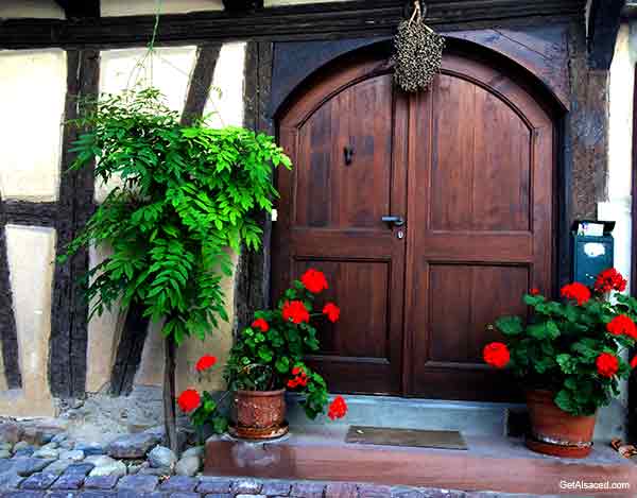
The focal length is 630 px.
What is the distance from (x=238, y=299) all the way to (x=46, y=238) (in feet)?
4.19

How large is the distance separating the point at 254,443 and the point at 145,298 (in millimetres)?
928

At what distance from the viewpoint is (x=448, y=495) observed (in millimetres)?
2938

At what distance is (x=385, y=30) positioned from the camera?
3605 mm

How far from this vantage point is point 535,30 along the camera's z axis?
3451mm

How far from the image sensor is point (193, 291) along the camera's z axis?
11.0 ft

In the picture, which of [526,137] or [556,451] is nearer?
[556,451]

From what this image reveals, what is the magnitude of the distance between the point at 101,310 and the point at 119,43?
165 cm

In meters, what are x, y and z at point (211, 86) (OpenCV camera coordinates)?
(-0.63, -0.96, 3.73)

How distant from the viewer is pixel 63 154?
387cm

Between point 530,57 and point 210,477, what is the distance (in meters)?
2.78

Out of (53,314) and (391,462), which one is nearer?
(391,462)

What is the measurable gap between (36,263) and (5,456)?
3.67 feet

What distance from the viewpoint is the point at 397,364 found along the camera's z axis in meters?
3.62

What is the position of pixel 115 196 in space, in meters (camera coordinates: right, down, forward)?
(-1.19, -0.30, 3.67)

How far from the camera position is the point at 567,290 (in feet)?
10.0

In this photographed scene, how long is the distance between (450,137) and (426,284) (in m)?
0.86

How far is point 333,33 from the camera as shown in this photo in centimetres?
363

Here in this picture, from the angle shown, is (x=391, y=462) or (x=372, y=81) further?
(x=372, y=81)

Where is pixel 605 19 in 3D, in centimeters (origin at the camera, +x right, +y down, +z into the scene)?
(149, -119, 327)

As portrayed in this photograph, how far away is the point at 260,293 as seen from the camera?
11.9 ft
